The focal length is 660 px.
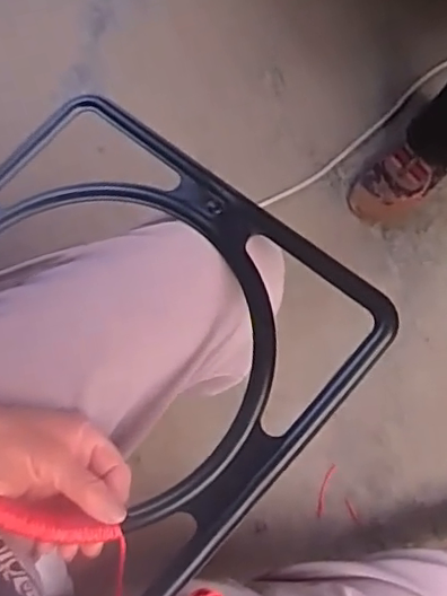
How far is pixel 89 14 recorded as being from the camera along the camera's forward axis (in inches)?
45.70

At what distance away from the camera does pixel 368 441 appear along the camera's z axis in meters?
0.95

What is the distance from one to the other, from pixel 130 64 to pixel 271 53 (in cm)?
24.6

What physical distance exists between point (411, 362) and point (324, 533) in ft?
0.92

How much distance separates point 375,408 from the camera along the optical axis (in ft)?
3.17

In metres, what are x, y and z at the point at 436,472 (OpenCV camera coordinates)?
(0.303, 0.250, 0.940)

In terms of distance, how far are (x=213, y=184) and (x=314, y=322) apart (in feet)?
1.16

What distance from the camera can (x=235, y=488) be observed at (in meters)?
0.42

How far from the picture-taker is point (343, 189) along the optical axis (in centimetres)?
105.2

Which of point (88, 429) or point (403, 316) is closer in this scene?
point (88, 429)

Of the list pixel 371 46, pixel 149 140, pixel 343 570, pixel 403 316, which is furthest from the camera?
pixel 371 46

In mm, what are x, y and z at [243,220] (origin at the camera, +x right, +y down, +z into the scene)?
(14, -57, 501)

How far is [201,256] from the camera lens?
496 millimetres

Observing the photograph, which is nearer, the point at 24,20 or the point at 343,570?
the point at 343,570

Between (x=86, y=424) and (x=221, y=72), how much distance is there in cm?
82.5

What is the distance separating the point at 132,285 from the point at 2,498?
178 mm

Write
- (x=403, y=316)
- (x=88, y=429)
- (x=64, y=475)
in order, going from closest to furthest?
(x=64, y=475) → (x=88, y=429) → (x=403, y=316)

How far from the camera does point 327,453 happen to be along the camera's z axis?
3.096ft

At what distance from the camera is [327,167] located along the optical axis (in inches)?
41.82

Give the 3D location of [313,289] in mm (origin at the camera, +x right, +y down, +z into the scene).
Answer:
(109, -9, 812)

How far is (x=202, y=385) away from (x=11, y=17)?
34.72 inches

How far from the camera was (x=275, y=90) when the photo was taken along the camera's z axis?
1097mm
